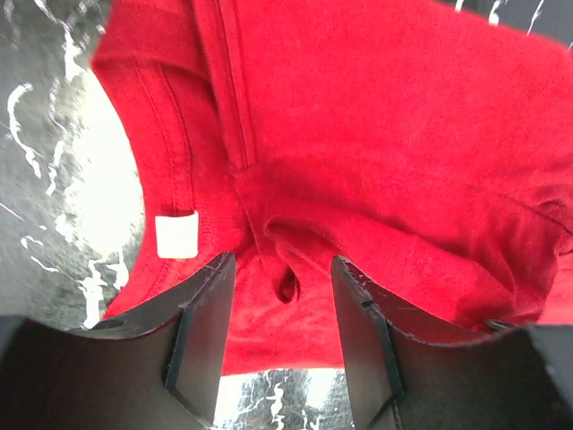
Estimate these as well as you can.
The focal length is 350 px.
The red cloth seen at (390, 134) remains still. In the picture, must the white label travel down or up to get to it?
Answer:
up
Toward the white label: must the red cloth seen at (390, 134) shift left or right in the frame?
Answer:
left
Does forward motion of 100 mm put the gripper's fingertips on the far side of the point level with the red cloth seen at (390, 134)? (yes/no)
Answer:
yes
